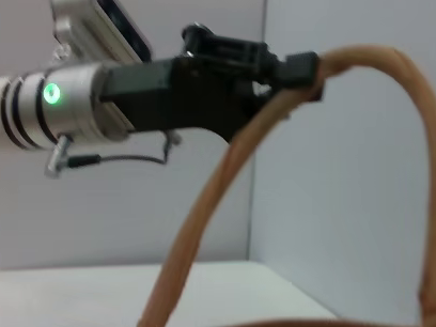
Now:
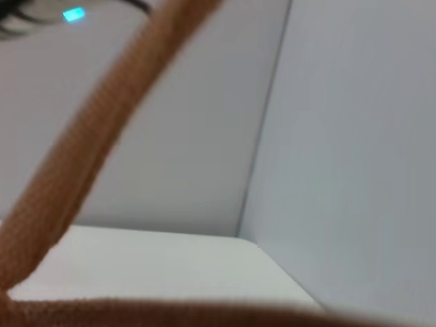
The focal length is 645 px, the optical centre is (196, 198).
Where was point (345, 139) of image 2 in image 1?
[324, 163]
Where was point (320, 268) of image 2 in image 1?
[319, 275]
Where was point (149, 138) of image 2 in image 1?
[160, 184]
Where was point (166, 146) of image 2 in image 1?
[175, 189]
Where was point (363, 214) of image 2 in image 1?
[347, 222]
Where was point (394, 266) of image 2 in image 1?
[376, 261]
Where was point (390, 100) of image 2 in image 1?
[354, 127]
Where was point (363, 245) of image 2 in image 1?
[350, 248]
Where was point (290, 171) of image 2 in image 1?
[284, 196]
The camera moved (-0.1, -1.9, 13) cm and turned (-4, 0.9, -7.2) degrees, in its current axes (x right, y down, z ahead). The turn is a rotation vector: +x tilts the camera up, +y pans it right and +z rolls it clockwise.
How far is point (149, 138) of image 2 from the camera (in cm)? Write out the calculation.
Same point in image 1: (160, 184)
Lens distortion: small
With the camera's turn undone = (160, 184) rotated by (4, -0.9, 7.2) degrees = (155, 134)
Disparity in x = 155 - 149 = 6 px, too small to triangulate
Depth by eye ≈ 82.6 cm
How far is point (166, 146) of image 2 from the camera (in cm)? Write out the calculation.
Same point in image 1: (175, 189)
Lens distortion: small
With the camera's turn undone = (175, 189) rotated by (4, -0.9, 7.2) degrees = (169, 141)
Disparity in y = 141 - 146 = -5 px, too small to triangulate
Depth by eye ≈ 83.8 cm
